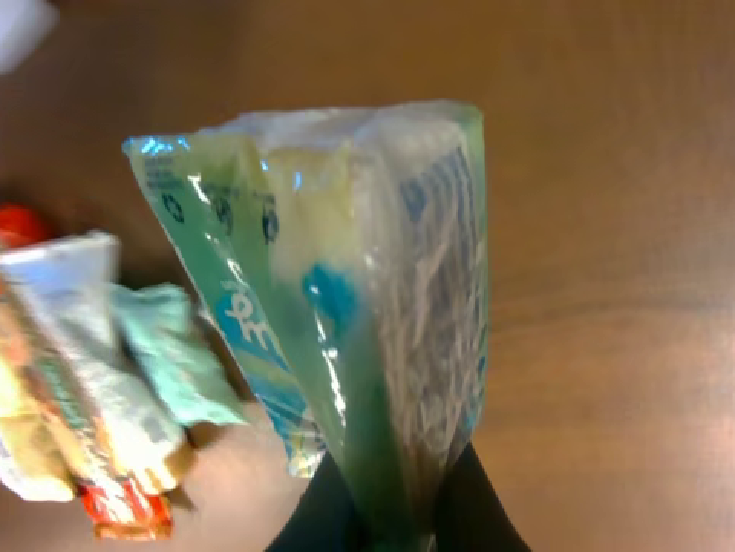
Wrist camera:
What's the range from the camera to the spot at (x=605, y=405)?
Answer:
~28.9 centimetres
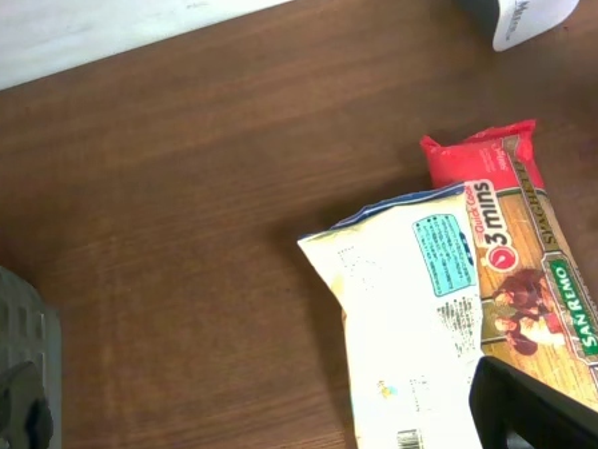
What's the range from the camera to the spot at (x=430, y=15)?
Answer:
~46.6 centimetres
